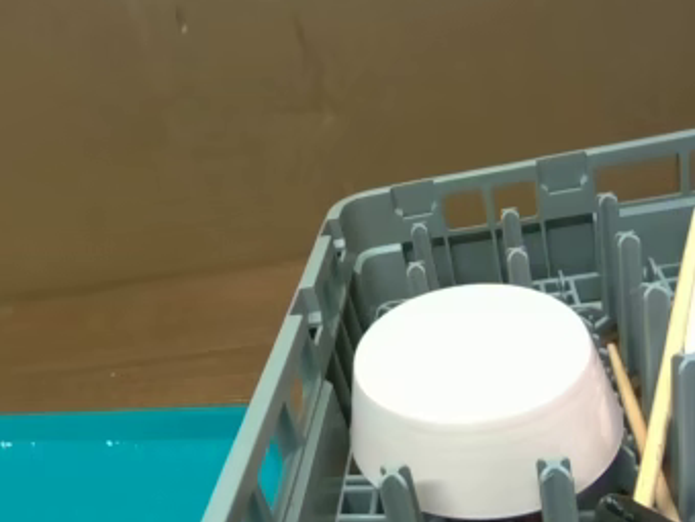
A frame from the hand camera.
How wide do my fingers need to spread to hold the bowl (centimeters)?
Answer:
Probably around 10.6 cm.
How far does the bowl lie from the point of view of this shot (centimeters)?
Answer:
Estimated at 24.7 cm.
